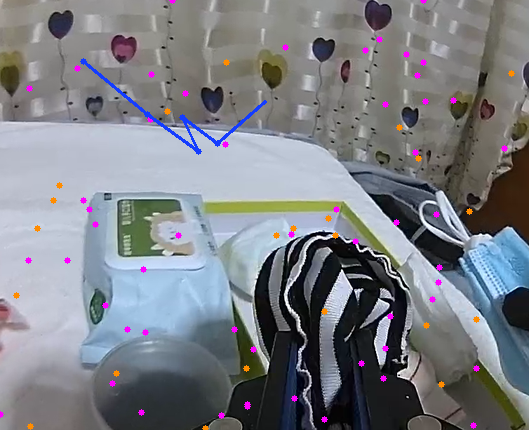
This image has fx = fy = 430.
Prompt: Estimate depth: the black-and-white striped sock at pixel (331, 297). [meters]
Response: 0.113 meters.

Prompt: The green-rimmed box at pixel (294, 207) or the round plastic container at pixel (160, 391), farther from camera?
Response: The green-rimmed box.

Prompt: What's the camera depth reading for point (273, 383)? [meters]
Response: 0.092 meters.

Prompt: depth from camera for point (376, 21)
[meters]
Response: 0.816 meters.

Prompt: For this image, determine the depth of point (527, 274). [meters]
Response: 0.176 meters.

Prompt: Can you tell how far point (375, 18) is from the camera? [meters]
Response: 0.814 meters.

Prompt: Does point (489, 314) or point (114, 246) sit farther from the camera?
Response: Point (114, 246).

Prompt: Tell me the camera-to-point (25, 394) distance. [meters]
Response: 0.221 meters.

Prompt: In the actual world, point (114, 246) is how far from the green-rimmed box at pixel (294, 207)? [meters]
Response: 0.202 meters.

